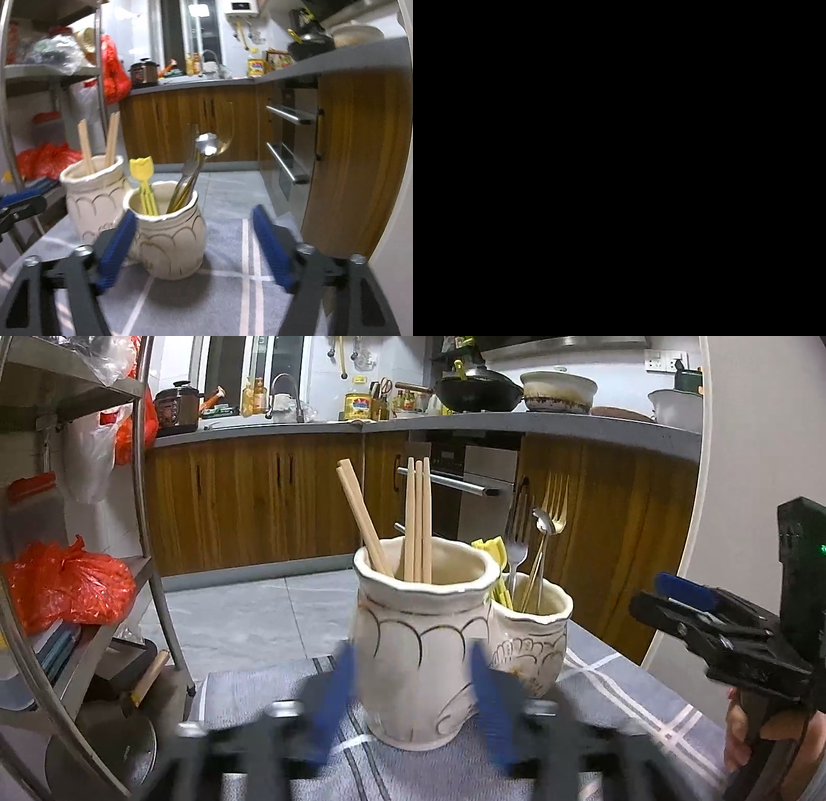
Give me the depth of the picks at (144,185).
(A) 4.0 centimetres
(B) 7.0 centimetres
(C) 21.2 centimetres
(D) 12.1 centimetres
C

Give me the depth of the surface at (230,275).
(A) 20.8 centimetres
(B) 71.0 centimetres
(C) 31.4 centimetres
(D) 47.2 centimetres
A

Give me the depth of the smaller pot at (170,237).
(A) 29.3 centimetres
(B) 17.6 centimetres
(C) 48.9 centimetres
(D) 81.5 centimetres
B

Give me the depth of the surface at (154,52).
(A) 187.3 centimetres
(B) 90.8 centimetres
(C) 796.6 centimetres
(D) 386.2 centimetres
A

Give me the depth of the surface at (73,86).
(A) 10.9 centimetres
(B) 21.3 centimetres
(C) 82.2 centimetres
(D) 41.9 centimetres
C

Give me the depth of the surface at (172,52).
(A) 472.5 centimetres
(B) 306.4 centimetres
(C) 198.6 centimetres
C

